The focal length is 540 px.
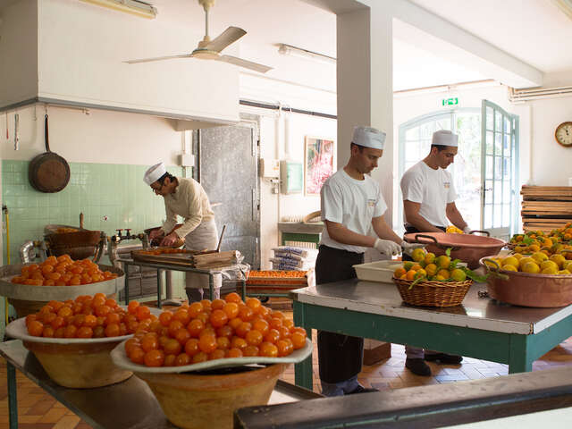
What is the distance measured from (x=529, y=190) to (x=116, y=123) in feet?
20.4

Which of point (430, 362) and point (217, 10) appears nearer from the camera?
point (430, 362)

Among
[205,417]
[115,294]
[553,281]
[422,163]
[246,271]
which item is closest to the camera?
[205,417]

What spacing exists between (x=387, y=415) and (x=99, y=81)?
4608mm

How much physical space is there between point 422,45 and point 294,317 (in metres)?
4.21

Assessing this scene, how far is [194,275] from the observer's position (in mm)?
5410

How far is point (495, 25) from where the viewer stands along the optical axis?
20.0 ft

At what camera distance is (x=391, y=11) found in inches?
186

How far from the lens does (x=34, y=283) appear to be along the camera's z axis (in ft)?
7.70

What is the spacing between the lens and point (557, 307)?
2248mm

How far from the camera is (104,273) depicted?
2604 mm

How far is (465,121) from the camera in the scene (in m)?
9.82

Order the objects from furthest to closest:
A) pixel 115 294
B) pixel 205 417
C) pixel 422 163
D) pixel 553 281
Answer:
pixel 422 163 → pixel 115 294 → pixel 553 281 → pixel 205 417

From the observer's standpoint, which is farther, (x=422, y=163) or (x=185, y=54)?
(x=185, y=54)

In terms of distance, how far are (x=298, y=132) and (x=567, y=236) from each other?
577cm

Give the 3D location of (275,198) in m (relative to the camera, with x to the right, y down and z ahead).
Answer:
(-0.16, -0.25, 8.49)

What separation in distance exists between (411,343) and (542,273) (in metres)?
0.62

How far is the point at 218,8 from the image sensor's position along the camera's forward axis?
16.8ft

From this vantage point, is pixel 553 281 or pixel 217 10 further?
pixel 217 10

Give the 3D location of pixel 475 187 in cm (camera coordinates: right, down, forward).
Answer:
(357, -51, 1018)

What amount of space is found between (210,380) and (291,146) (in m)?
7.72

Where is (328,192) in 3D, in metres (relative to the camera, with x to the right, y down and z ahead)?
(0.26, -0.13, 3.28)

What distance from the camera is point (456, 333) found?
2129 millimetres
